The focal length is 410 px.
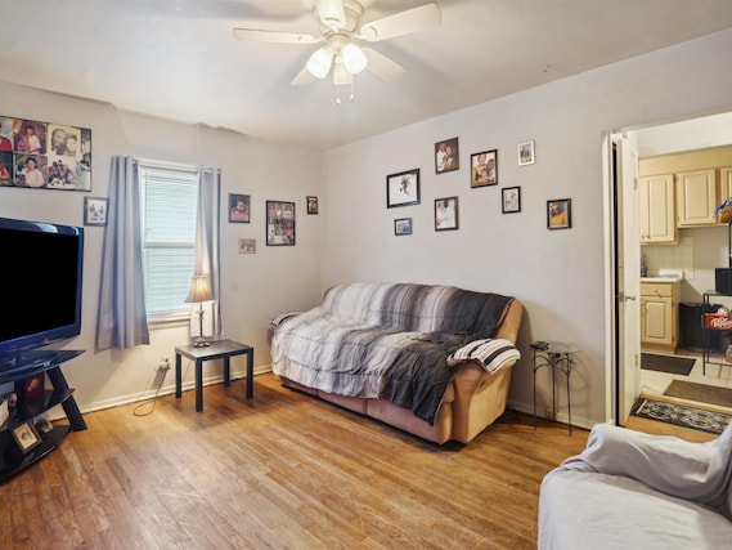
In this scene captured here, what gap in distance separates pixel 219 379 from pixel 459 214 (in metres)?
2.77

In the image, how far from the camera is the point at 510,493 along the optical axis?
2102 millimetres

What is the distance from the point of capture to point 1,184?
9.33 ft

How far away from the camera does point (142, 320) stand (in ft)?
11.3

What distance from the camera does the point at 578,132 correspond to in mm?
2885

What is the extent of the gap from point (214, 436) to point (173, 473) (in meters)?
0.50

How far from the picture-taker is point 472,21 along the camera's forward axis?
218cm

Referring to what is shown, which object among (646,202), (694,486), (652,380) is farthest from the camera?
(646,202)

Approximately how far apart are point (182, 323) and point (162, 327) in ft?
0.55

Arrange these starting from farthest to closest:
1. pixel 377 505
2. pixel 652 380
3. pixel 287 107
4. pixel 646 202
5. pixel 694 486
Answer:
1. pixel 646 202
2. pixel 652 380
3. pixel 287 107
4. pixel 377 505
5. pixel 694 486

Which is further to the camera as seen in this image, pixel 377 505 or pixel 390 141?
pixel 390 141

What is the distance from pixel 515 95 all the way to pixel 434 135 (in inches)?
30.4

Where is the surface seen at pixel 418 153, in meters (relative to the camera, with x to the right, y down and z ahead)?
(0.49, -1.14, 3.86)

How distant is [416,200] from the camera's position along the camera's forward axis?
3.89 meters

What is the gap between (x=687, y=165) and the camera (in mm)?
4987

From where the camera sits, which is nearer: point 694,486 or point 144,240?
point 694,486

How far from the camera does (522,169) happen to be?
317 centimetres

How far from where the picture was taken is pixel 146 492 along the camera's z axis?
2.12 meters

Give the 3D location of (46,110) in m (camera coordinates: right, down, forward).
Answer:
(-2.38, -1.22, 3.02)

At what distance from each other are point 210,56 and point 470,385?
2.58 meters

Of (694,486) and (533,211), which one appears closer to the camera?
(694,486)

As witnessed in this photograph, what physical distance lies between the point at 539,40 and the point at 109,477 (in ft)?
11.4

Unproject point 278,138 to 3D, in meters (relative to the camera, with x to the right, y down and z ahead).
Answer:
(-0.91, -1.42, 4.25)
